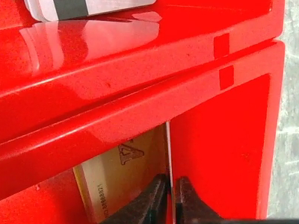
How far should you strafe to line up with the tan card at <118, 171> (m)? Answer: Looks like 0.031 m left.
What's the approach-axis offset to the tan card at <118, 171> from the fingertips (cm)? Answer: The tan card at <118, 171>: 0.6 cm.
